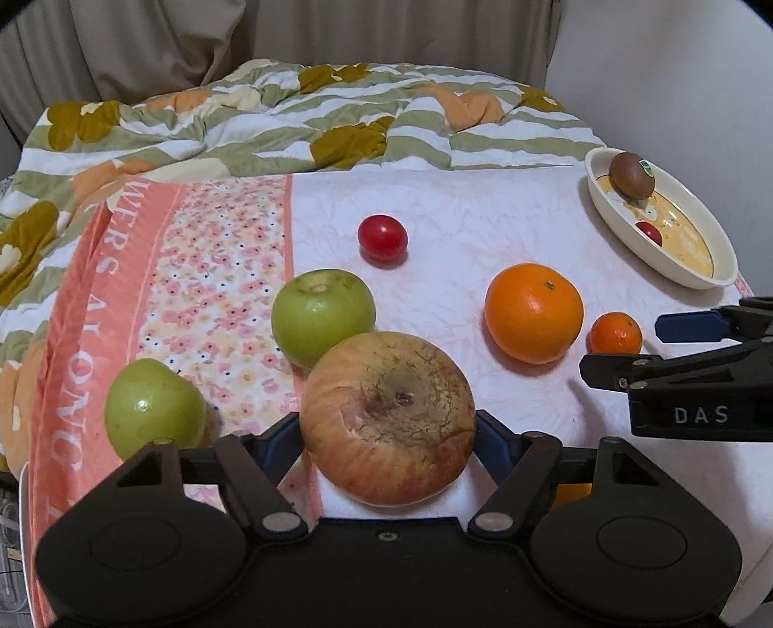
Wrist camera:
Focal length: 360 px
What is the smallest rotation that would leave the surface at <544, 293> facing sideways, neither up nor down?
80°
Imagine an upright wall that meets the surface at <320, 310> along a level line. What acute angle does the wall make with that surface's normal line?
21°
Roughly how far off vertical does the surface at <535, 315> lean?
60°
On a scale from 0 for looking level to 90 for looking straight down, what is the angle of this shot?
55°
